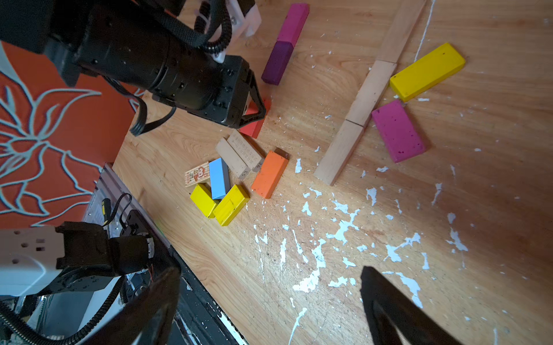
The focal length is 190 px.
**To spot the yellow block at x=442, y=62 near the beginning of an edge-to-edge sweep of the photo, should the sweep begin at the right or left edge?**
right

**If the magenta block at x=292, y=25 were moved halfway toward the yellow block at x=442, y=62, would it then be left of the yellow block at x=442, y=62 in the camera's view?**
yes

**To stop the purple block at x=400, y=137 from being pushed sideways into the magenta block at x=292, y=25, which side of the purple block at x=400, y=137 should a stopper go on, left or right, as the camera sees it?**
left

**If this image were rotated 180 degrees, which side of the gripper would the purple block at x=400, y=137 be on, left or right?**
left

